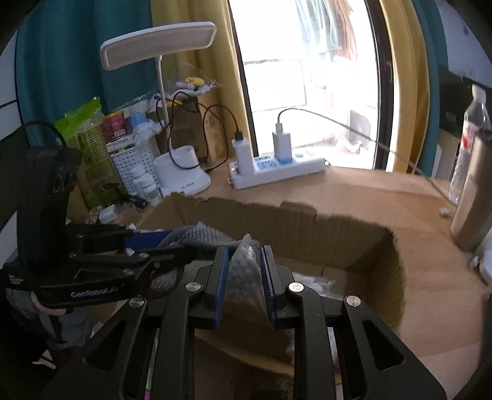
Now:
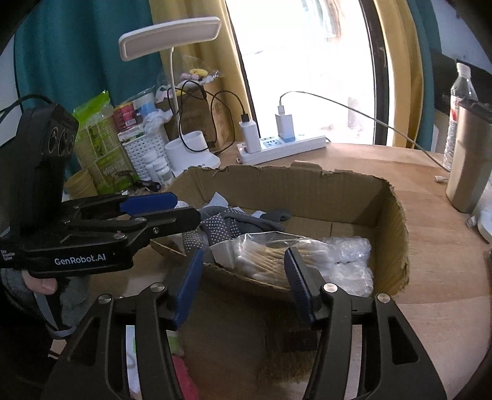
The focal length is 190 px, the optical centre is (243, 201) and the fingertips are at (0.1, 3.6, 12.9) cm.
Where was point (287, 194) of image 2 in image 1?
[275, 233]
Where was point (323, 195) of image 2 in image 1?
[316, 238]
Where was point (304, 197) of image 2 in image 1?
[293, 238]
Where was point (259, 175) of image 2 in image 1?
[245, 212]
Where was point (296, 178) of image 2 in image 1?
[286, 219]
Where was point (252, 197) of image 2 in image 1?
[237, 231]
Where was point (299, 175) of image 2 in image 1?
[290, 216]
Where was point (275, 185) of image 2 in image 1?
[262, 223]
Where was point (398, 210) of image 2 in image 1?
[398, 263]
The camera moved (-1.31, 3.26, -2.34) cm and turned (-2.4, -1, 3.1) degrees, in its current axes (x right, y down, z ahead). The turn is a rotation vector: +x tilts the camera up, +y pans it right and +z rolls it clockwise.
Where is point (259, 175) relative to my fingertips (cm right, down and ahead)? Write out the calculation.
Same point in image 1: (245, 212)
Lens distortion: small
Corrected for the turn = (245, 212) rotated by (2.4, 1, -3.1) degrees = (249, 204)
Shift in y = 204 − 175 = 29 px
Pixels from centre = 204 − 201 = 3 px
Depth = (focal length × move down − pixels from centre × move ahead) ÷ shift = (190 × 3.26 − 3 × (-2.34)) ÷ 29 = (619.4 − (-7.02)) ÷ 29 = 626.42 ÷ 29 = 21.6 cm
Right of the camera = (x − centre x) × depth ÷ focal length = (259 − 243) × 21.6 ÷ 190 = 1.8 cm
Down from the camera = (y − centre y) × depth ÷ focal length = (175 − 201) × 21.6 ÷ 190 = -3.0 cm
From the fingertips = (right, down, depth) − fingertips = (1.8, -3.0, 21.6) − (0.1, 3.6, 12.9) = (1.7, -6.6, 8.7) cm
Is that point where the fingertips would close? no
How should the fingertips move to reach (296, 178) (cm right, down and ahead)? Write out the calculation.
Same point in image 1: (286, 219)
Lens distortion: small
Corrected for the turn = (286, 219) rotated by (2.4, 1, -3.1) degrees = (290, 209)
Shift in y = 209 − 178 = 31 px
Pixels from centre = 209 − 201 = 8 px
Depth = (focal length × move down − pixels from centre × move ahead) ÷ shift = (190 × 3.26 − 8 × (-2.34)) ÷ 31 = (619.4 − (-18.72)) ÷ 31 = 638.12 ÷ 31 = 20.6 cm
Right of the camera ≈ 6.0 cm
Down from the camera ≈ -2.5 cm
From the fingertips = (right, down, depth) − fingertips = (6.0, -2.5, 20.6) − (0.1, 3.6, 12.9) = (5.9, -6.1, 7.7) cm
Is that point where the fingertips would close? no
